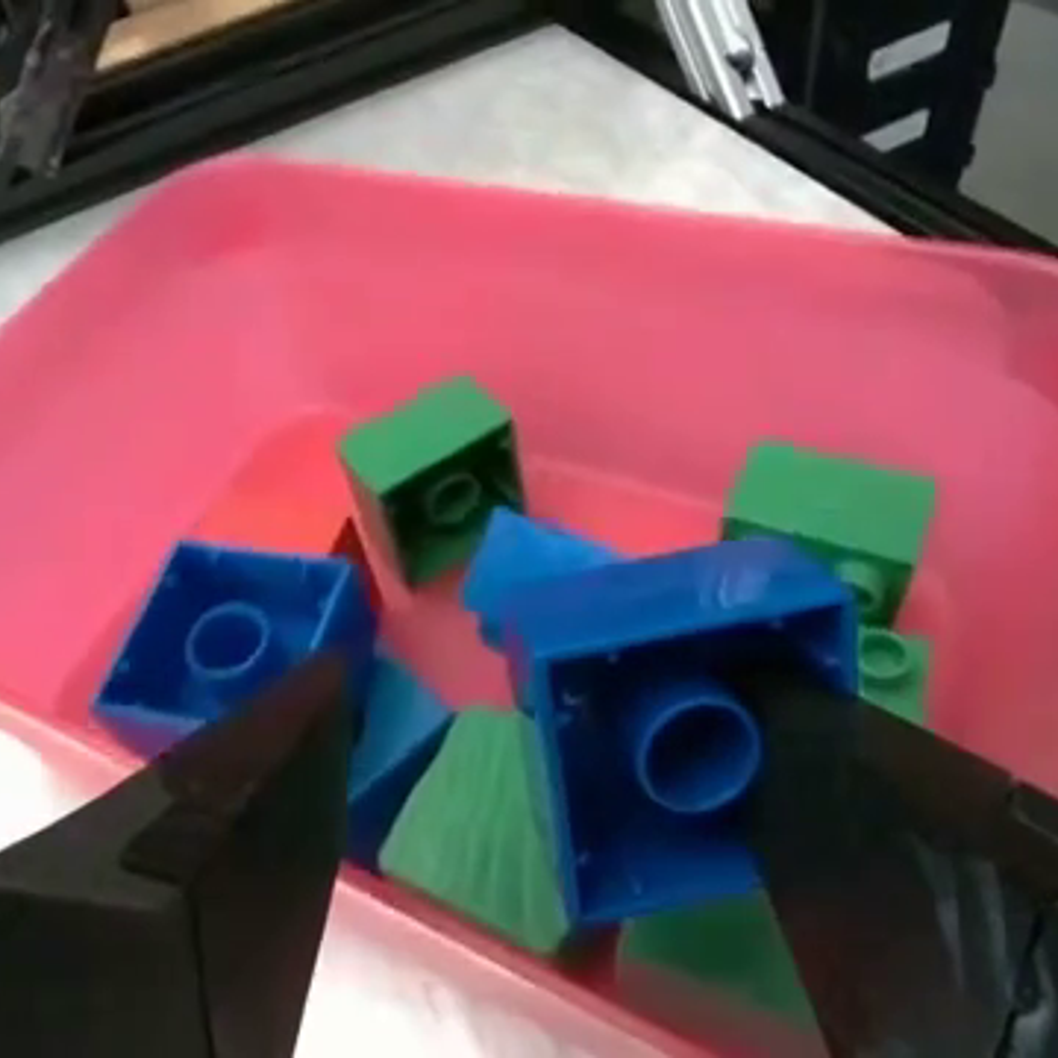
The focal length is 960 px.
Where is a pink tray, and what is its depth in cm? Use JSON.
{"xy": [295, 289], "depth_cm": 23.0}
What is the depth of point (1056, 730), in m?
0.115
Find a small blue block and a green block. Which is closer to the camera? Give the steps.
Small blue block: at (630, 633), depth ≈ 9.7 cm
Green block: at (433, 471), depth ≈ 18.8 cm
Depths: 9.7 < 18.8
Closer: small blue block
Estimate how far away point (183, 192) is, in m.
0.207
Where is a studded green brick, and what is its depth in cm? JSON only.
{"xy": [465, 850], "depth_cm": 13.3}
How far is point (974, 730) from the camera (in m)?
0.149
